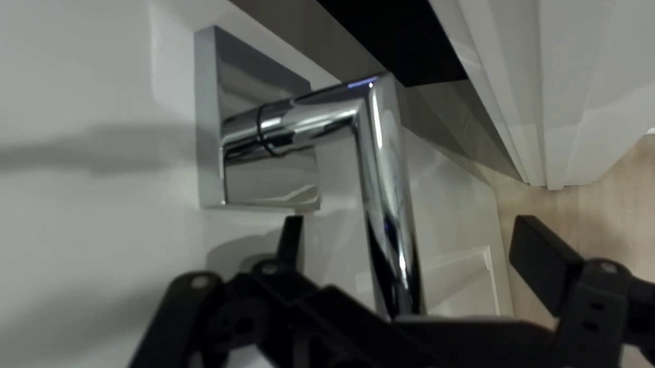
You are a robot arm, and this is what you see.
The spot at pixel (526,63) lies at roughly 9 in from the camera.
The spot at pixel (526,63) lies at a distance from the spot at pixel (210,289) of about 8 in.
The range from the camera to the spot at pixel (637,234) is 33 in.
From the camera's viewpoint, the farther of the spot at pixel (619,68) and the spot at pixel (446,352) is the spot at pixel (619,68).
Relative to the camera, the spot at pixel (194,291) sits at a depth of 4 in.
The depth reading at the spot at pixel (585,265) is 5 in.
